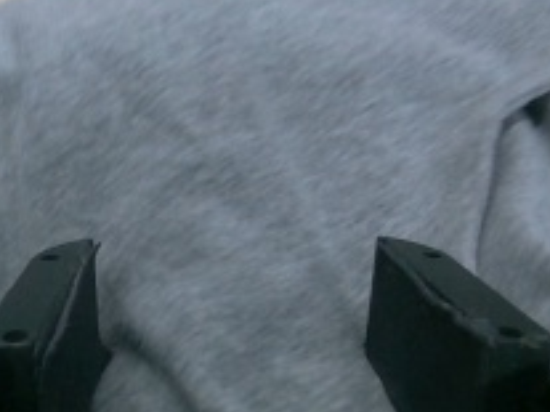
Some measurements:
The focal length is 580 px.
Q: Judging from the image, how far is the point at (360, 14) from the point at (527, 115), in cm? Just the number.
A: 5.0
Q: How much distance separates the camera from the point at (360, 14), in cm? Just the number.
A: 16.0
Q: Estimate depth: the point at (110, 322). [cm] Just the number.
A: 10.3
